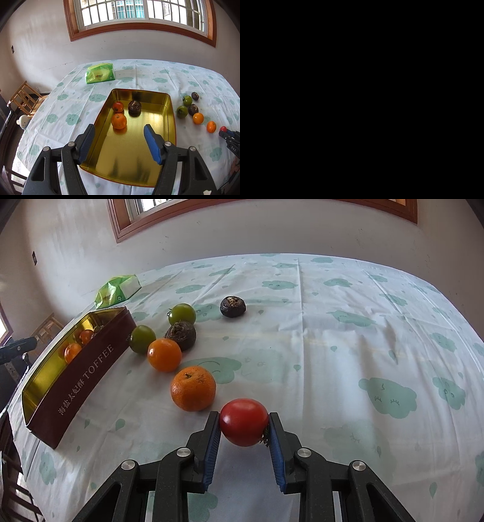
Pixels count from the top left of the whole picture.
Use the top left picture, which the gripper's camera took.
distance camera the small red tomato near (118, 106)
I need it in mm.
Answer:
Roughly 260 mm.
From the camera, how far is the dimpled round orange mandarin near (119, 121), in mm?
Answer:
That's 220 mm.
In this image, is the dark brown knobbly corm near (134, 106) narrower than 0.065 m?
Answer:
yes
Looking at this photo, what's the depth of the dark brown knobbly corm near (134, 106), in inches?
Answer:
Its depth is about 10.1 in.
